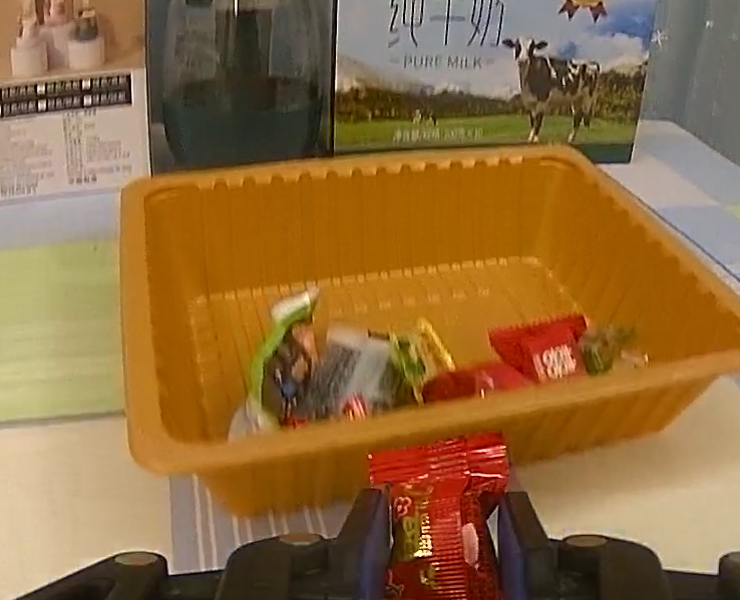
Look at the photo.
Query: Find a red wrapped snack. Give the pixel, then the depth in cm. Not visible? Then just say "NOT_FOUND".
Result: 442,529, 14.3 cm
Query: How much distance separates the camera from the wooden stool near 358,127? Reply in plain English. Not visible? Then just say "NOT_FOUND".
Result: NOT_FOUND
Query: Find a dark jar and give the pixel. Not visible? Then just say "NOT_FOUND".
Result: 242,68
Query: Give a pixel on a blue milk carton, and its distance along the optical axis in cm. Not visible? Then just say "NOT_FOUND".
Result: 487,43, 56.1 cm
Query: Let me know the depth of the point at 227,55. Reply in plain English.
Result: Maybe 51.9 cm.
